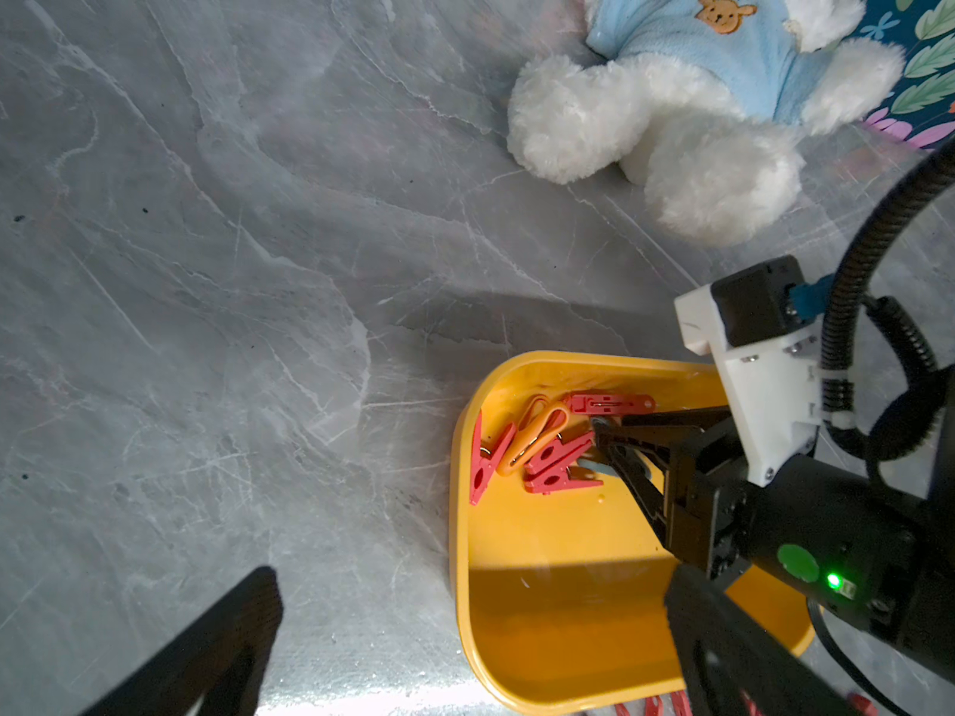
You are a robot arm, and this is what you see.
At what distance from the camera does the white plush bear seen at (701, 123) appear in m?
Depth: 0.222 meters.

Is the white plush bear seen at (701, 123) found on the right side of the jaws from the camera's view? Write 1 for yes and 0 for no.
1

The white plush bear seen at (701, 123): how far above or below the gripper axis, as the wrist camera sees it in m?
0.097 meters up in the wrist view.

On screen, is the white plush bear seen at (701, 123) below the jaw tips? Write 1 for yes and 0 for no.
0.

